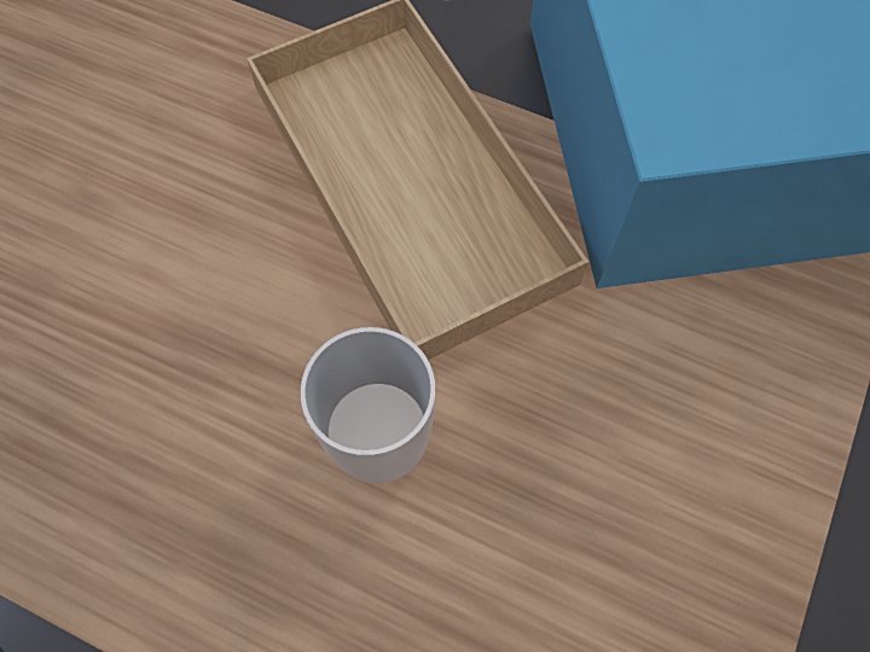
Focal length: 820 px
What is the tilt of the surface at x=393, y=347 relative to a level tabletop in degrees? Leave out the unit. 89
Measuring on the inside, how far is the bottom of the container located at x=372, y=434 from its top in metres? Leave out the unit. 0.050
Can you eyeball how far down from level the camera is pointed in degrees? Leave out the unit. 66
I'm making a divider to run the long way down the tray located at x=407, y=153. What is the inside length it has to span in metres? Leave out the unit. 0.168
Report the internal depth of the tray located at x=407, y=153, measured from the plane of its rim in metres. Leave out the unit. 0.020
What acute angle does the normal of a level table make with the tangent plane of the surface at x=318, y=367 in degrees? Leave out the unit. 1
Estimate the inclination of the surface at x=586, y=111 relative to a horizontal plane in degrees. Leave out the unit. 90
